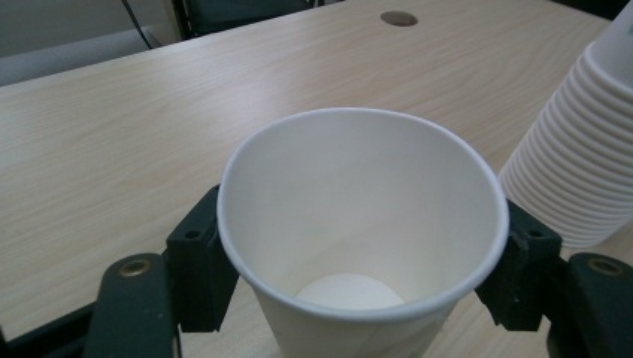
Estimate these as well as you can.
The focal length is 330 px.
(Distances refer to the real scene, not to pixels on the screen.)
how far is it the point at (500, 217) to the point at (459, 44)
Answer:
approx. 38.3 centimeters
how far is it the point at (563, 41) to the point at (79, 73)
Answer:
approx. 55.0 centimeters
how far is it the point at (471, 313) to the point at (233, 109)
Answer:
approx. 23.2 centimeters
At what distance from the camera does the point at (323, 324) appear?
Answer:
approx. 5.5 centimeters
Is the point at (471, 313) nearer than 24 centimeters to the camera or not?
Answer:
yes
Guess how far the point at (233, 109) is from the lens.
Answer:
approx. 28.3 centimeters
